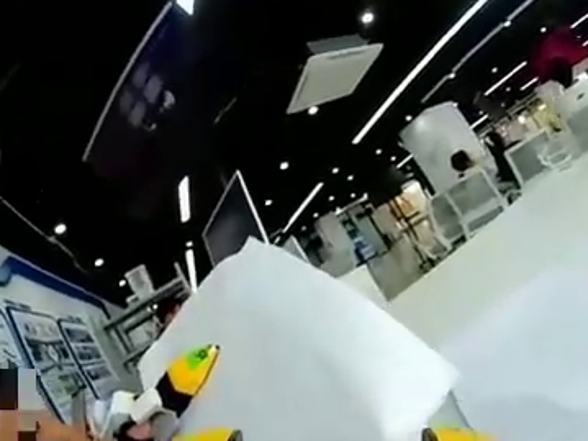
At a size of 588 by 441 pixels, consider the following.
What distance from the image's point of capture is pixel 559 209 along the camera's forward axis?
1.442 ft

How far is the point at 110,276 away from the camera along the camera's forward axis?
4.891 m

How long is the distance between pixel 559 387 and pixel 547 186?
781 millimetres

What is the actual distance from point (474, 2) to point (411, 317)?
4.297 meters

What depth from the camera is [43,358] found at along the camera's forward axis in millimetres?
2057

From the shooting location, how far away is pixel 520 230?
1.581 feet

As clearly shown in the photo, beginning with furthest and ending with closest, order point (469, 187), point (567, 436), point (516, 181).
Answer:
point (469, 187) → point (516, 181) → point (567, 436)

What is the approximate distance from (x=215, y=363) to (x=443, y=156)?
6.050 m

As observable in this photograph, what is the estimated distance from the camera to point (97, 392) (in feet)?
8.851

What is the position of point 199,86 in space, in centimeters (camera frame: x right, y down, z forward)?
(-21.9, -31.1, 72.9)

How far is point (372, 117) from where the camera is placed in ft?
16.203

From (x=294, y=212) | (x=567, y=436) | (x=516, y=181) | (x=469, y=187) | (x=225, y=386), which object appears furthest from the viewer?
(x=294, y=212)

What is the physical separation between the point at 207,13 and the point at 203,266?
3928 mm

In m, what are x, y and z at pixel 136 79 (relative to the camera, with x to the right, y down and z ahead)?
(-0.409, -0.376, 0.780)

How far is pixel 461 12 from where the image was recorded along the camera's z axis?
327.9 centimetres

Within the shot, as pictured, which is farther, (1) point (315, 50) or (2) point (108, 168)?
(1) point (315, 50)

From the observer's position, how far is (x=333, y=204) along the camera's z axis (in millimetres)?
5255

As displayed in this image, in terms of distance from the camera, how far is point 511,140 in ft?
7.787

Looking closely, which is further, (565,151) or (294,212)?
(294,212)

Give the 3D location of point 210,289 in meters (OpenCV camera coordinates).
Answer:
(-0.083, 0.066, 0.329)

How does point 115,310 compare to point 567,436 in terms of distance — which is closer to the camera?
point 567,436

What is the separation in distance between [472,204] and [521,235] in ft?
8.615

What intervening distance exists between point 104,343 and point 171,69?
4316 millimetres
